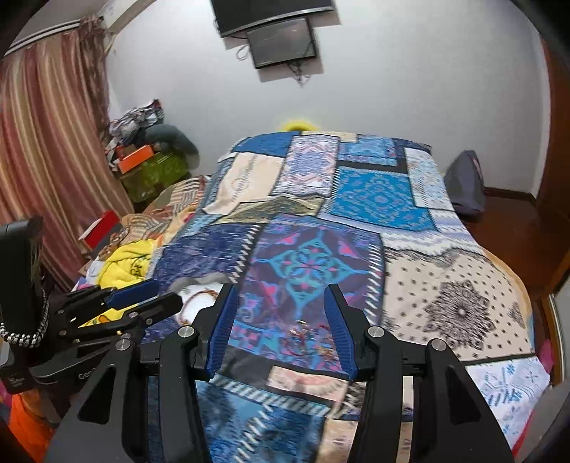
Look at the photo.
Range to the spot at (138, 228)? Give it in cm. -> 86.3 centimeters
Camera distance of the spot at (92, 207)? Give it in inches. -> 51.8 inches
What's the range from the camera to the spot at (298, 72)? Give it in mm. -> 1085 millimeters
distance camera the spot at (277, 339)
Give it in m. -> 0.249 meters
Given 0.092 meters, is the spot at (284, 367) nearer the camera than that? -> no
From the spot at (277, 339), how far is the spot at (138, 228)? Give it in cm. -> 89.9 centimeters
